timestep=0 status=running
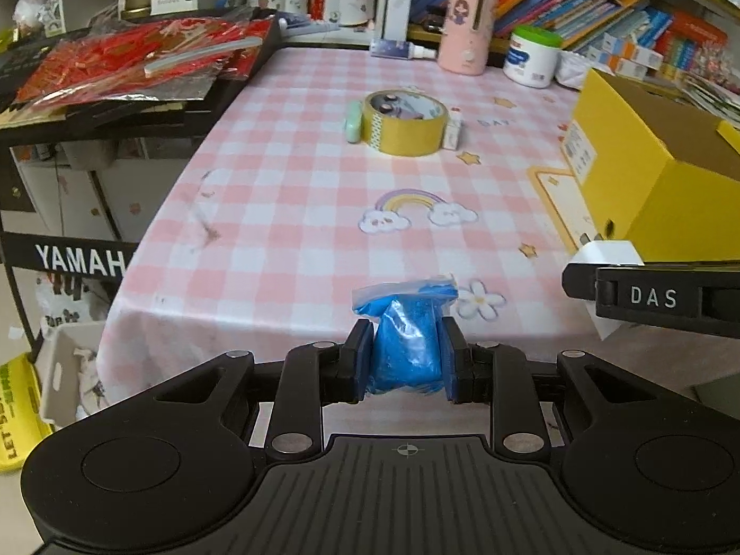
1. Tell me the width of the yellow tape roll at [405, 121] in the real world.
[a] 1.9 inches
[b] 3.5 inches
b
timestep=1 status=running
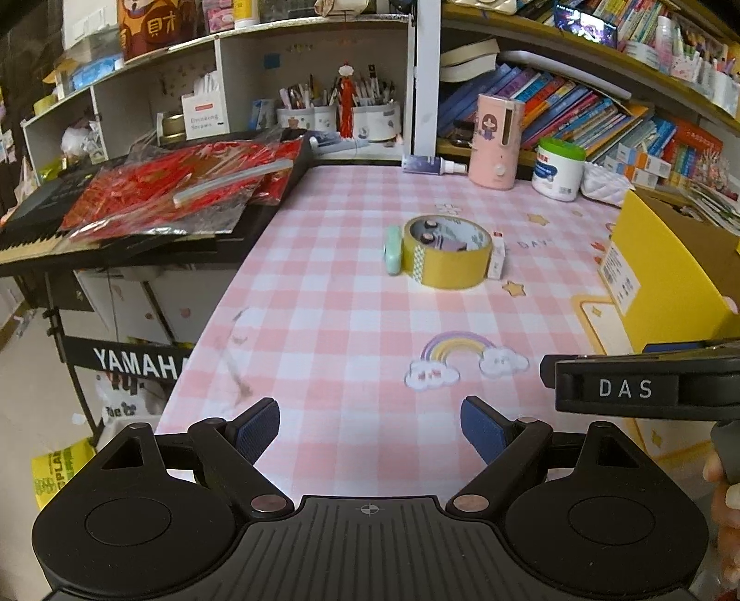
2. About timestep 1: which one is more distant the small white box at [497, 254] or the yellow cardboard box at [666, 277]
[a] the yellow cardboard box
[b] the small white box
b
